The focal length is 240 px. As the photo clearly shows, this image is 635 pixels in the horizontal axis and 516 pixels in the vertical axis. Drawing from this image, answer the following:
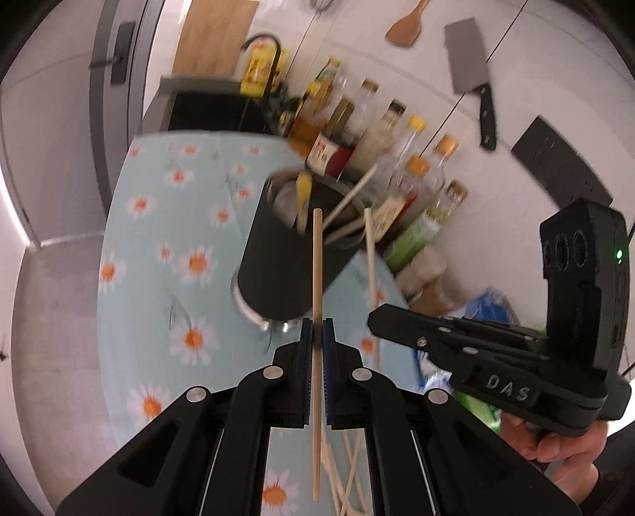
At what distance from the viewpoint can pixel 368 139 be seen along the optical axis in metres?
0.441

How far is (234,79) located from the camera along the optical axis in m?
0.744

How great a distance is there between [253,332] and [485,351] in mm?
257

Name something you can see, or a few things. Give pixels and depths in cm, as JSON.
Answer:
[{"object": "daisy-print desk", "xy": [167, 238], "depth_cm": 30.6}, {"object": "wooden chopstick", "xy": [316, 274], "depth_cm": 13.7}]

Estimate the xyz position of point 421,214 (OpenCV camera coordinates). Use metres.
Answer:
(0.176, -0.087, 0.391)

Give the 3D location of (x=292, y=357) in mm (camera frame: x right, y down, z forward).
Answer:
(-11, 36, 91)

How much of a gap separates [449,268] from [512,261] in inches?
4.84

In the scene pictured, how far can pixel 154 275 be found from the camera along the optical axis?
0.269 metres

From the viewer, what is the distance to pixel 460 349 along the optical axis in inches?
3.79

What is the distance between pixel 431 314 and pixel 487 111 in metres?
0.356

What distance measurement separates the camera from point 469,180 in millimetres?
346

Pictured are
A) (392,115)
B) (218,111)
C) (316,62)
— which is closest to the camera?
(392,115)

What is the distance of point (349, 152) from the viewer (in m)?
0.492

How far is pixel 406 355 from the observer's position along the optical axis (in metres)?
0.353

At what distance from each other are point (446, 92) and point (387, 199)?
261 mm

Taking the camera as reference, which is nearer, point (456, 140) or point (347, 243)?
point (347, 243)

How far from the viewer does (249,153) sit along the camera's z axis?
0.511 metres

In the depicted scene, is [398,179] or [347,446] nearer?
[347,446]
